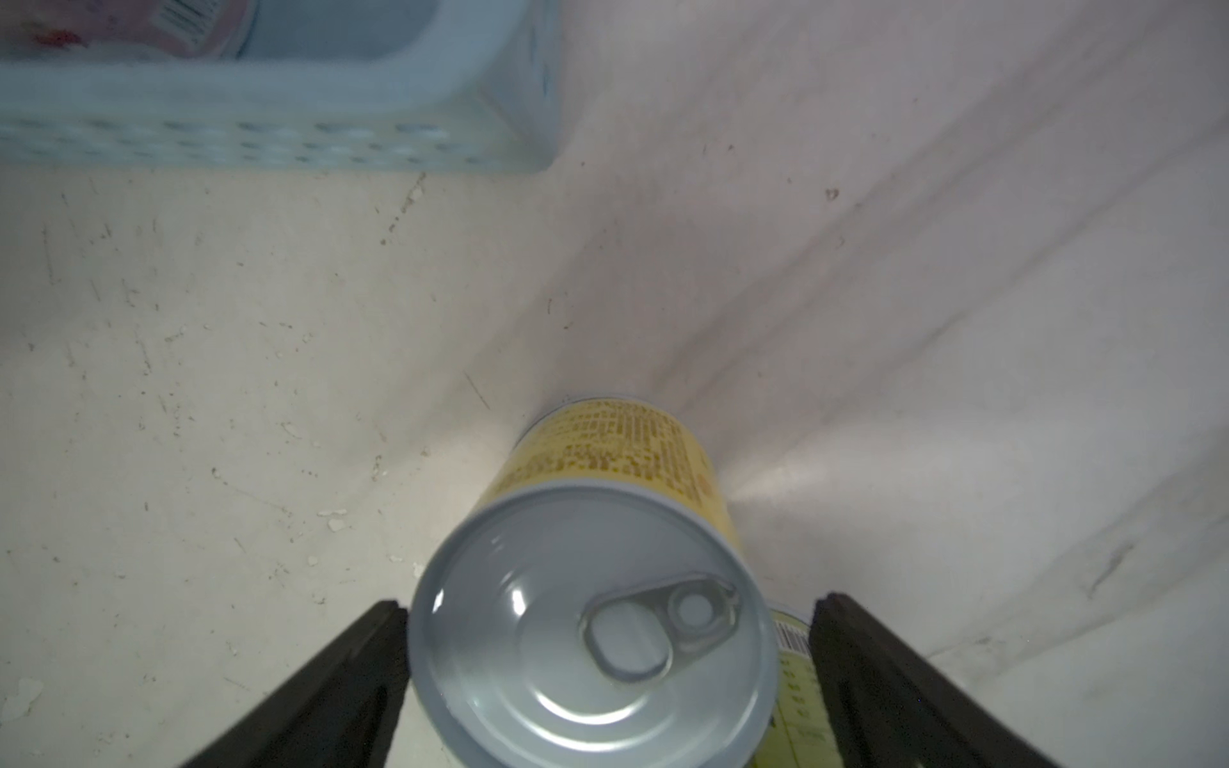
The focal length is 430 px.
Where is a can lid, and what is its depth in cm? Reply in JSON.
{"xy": [595, 641], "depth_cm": 8.9}
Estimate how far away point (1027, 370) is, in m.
0.129
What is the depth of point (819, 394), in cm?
13.6
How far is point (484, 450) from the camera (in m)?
0.149
